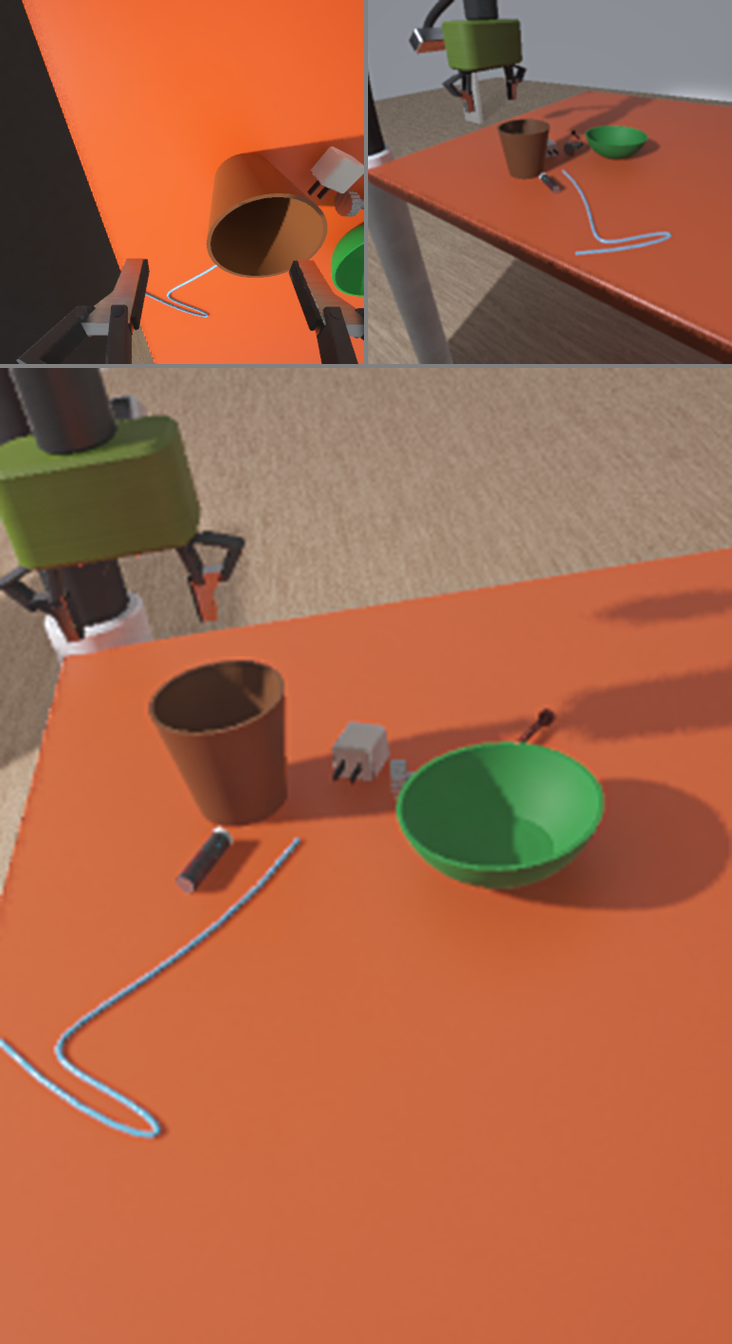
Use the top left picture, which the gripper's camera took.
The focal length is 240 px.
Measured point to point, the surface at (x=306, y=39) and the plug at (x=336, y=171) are 11.4 cm apart.
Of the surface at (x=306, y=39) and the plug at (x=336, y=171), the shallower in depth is the surface at (x=306, y=39).
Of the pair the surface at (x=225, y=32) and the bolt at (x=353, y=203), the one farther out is the bolt at (x=353, y=203).
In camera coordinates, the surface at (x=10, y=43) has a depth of 63.5 cm.
